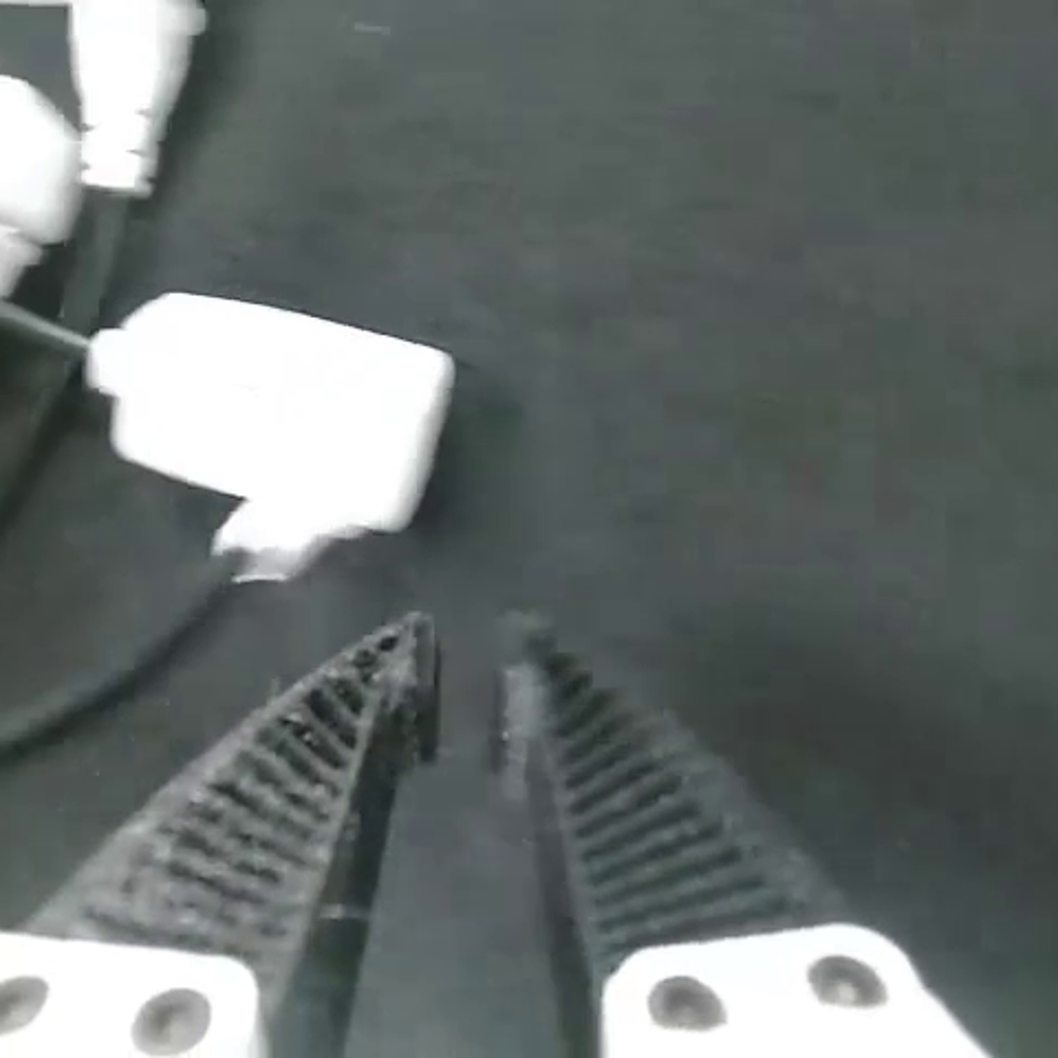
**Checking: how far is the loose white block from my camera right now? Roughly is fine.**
That's 16 centimeters.

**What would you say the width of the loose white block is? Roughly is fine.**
Around 5 centimeters across.

